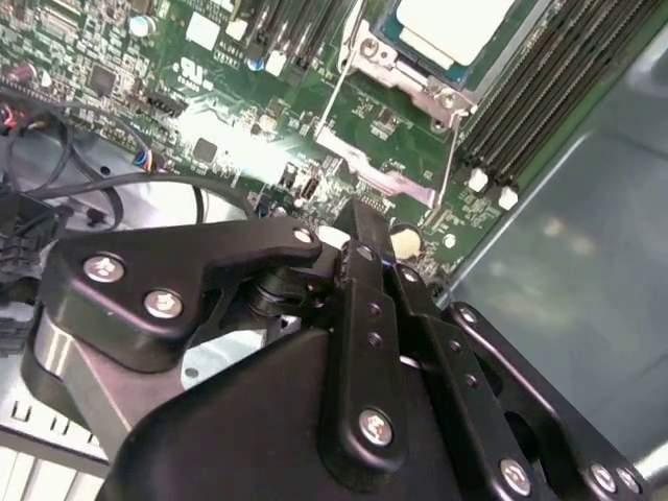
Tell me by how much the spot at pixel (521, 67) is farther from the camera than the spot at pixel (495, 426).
approximately 127 mm
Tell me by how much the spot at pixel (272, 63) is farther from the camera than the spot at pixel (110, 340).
approximately 122 mm
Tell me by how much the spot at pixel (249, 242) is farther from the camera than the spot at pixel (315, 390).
approximately 26 mm
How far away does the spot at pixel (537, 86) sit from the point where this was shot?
approximately 205 mm
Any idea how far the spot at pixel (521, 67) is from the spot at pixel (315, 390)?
approximately 198 mm
